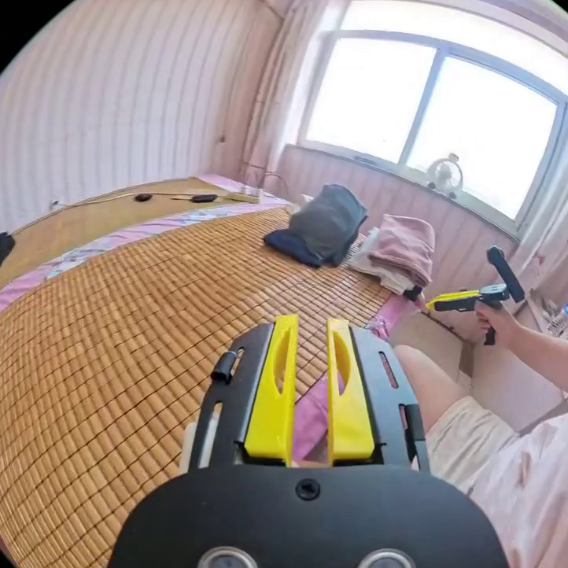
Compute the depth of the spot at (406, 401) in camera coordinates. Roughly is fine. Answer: 6 cm
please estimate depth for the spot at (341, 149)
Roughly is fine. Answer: 169 cm
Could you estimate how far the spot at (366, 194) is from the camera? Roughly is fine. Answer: 156 cm
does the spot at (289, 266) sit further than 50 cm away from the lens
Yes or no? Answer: yes
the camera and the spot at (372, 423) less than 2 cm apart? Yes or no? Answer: no
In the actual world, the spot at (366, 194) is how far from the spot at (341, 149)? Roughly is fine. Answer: 52 cm
